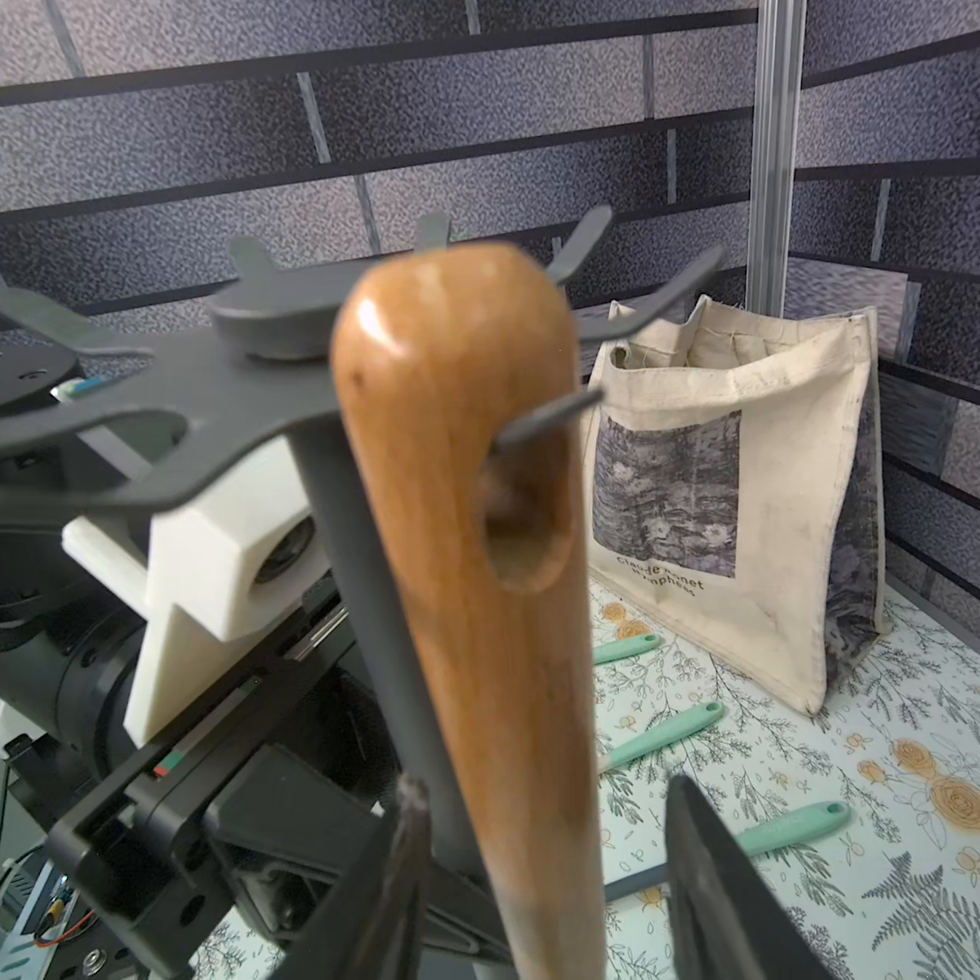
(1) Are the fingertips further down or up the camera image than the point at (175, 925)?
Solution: Up.
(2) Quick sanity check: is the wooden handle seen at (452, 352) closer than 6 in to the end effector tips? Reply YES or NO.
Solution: YES.
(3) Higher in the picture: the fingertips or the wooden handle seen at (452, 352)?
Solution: The wooden handle seen at (452, 352).
